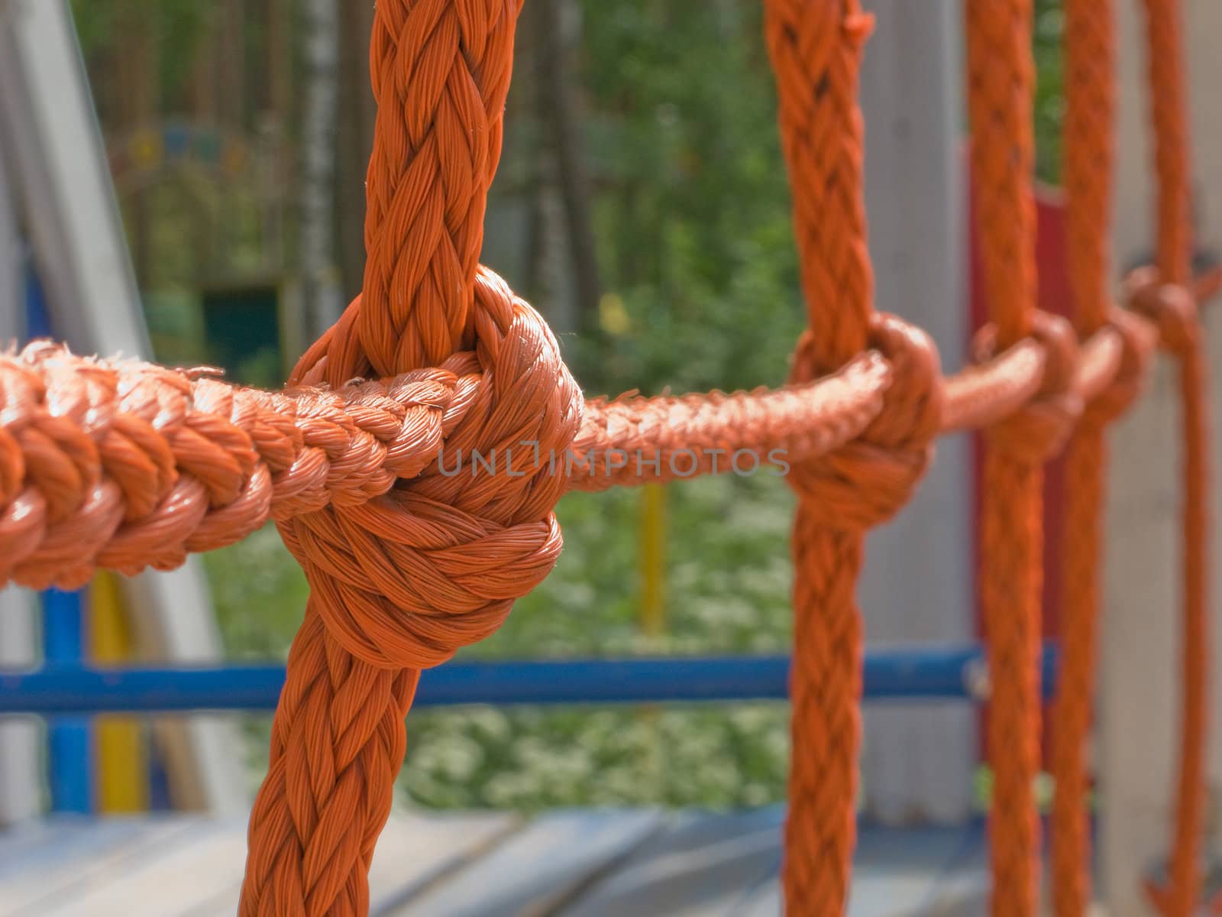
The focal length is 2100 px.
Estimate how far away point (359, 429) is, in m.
1.058
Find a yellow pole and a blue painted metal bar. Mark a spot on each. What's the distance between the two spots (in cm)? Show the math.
Yellow pole: pixel (116, 729), depth ≈ 250.6 cm
Blue painted metal bar: pixel (67, 727), depth ≈ 234.4 cm
Difference in the image plane ≈ 2.9 cm
Depth difference = 250.6 − 234.4 = 16.2 cm
Straight-line distance = √(difference in the image plane² + depth difference²) = √(2.9² + 16.2²) = 16.5 cm
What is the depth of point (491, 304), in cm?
110.2
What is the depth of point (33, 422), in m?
1.000
